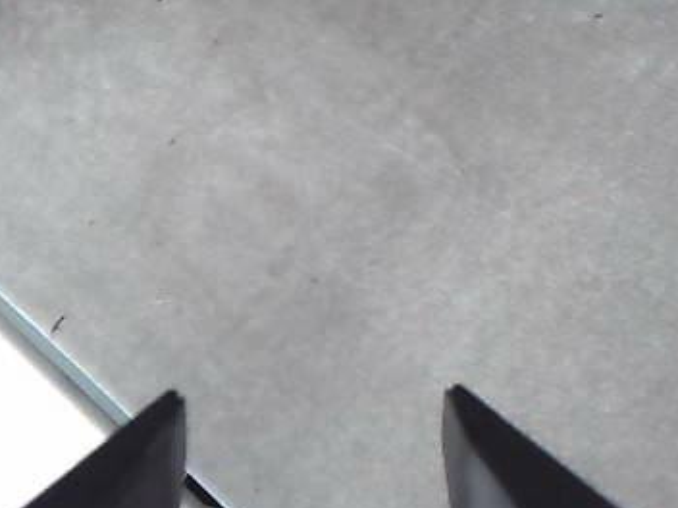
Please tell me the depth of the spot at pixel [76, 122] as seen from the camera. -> 39.7 cm
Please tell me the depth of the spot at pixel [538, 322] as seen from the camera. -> 29.8 cm
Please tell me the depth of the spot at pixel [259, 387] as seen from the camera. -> 32.7 cm
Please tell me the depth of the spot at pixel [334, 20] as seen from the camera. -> 36.1 cm
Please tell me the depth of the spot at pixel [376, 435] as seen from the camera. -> 30.7 cm
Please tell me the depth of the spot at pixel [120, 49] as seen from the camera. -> 40.0 cm
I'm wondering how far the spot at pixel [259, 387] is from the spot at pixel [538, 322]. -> 10.5 cm
